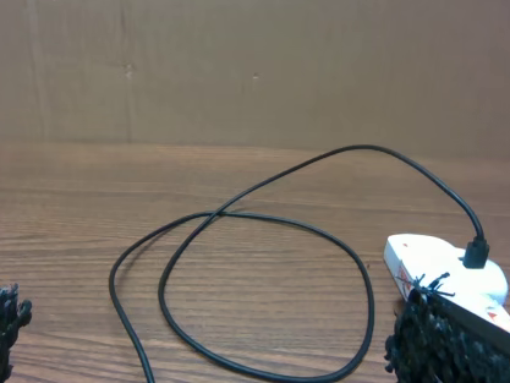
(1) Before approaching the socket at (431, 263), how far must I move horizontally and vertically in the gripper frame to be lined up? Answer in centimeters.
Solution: right: 17.8; down: 13.9
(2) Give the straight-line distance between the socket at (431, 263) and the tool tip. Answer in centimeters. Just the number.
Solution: 29.3
